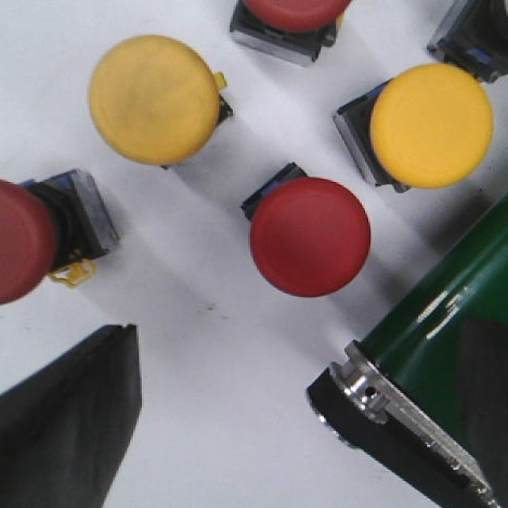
Between the glossy red domed button near (x=2, y=228) and the yellow domed button near (x=431, y=121), the distance is 13.1 centimeters.
The yellow domed button near (x=431, y=121) measures 3.8 centimeters across.
From the lens, the glossy red domed button near (x=2, y=228) is about 15.6 centimeters away.
